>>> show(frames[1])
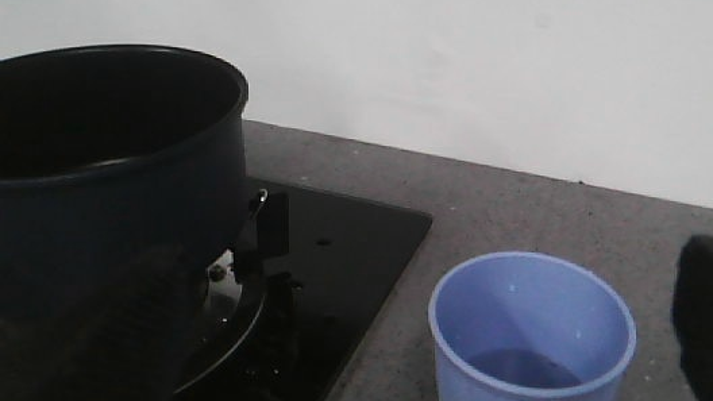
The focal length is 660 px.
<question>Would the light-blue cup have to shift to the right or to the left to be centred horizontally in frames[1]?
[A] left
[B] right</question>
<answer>A</answer>
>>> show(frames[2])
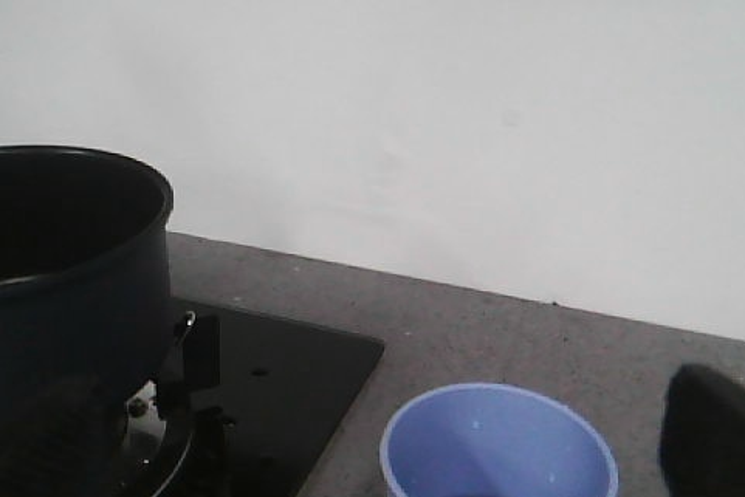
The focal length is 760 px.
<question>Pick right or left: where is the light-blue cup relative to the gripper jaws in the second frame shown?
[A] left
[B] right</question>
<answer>B</answer>
